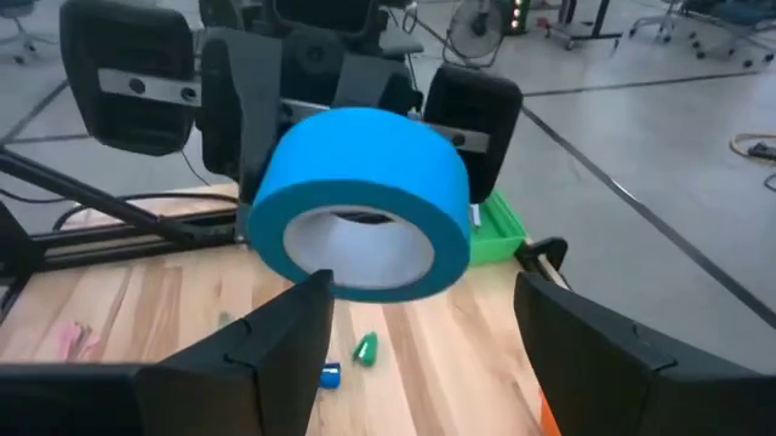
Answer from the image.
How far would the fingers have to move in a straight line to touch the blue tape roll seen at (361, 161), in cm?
approx. 4.2 centimetres
